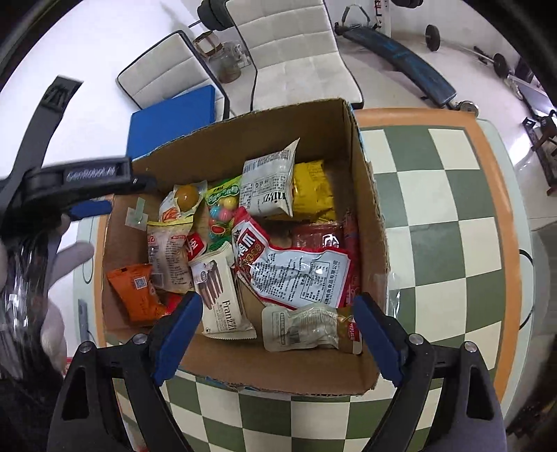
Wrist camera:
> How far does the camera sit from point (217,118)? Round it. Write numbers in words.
twenty-nine inches
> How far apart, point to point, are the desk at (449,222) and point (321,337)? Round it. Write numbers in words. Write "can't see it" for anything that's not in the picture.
eight inches
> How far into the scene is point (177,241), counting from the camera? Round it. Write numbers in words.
ten inches
